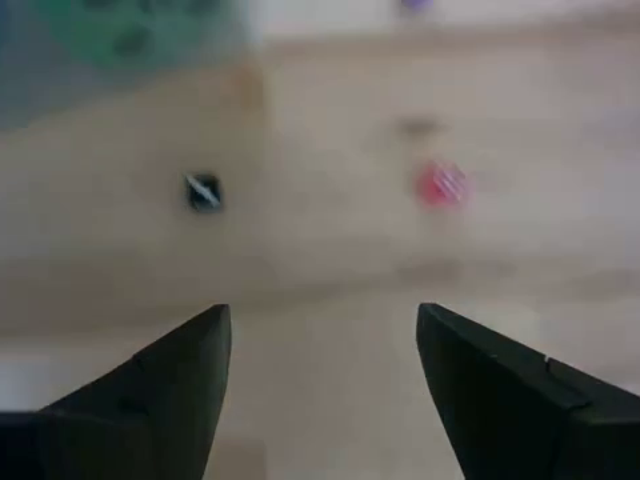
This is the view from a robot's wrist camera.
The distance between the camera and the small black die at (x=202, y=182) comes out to 193 mm.
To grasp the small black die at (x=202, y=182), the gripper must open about 15 mm.
